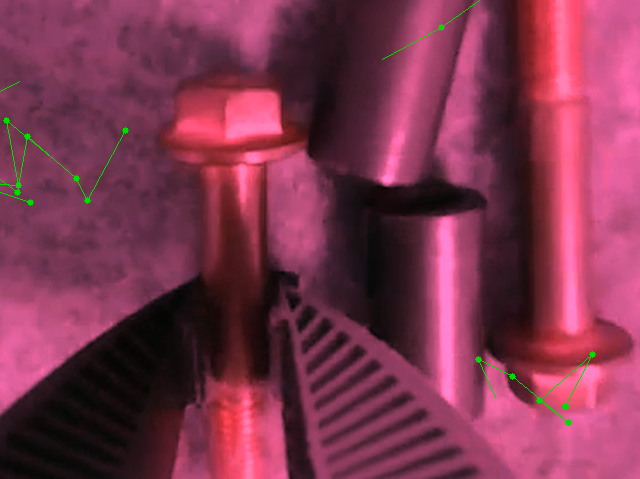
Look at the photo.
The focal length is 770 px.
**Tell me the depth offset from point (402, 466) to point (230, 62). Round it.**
2 cm

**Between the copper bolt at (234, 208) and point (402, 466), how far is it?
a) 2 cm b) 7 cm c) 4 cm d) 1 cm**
c) 4 cm

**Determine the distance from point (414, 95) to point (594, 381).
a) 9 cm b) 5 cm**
b) 5 cm

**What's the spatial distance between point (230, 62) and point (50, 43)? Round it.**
3 cm

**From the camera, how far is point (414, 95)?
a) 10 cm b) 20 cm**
a) 10 cm

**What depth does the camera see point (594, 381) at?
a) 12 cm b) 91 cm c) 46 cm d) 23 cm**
a) 12 cm

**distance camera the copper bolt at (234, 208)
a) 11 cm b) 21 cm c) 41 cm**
a) 11 cm

